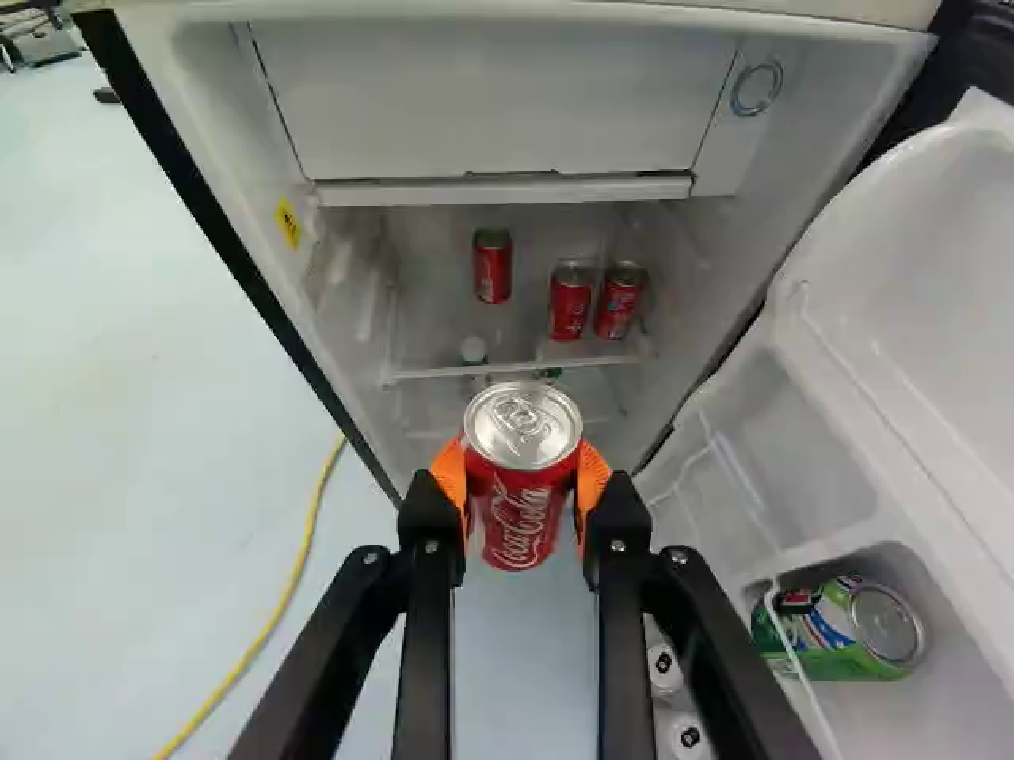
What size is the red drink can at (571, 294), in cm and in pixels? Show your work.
True size ≈ 10.5 cm
Endpoints: (571, 262), (571, 339)
Apparent size = 339 - 262 = 77 px
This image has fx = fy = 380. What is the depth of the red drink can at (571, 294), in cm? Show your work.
Depth = focal length × true size / apparent size = 380 × 10.5 / 77 = 51.8 cm
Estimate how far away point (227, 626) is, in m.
0.674
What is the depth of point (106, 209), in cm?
138.6
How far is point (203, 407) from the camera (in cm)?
92.6
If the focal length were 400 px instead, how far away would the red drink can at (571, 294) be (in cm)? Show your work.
Depth = focal length × true size / apparent size = 400 × 10.5 / 77 = 54.5 cm
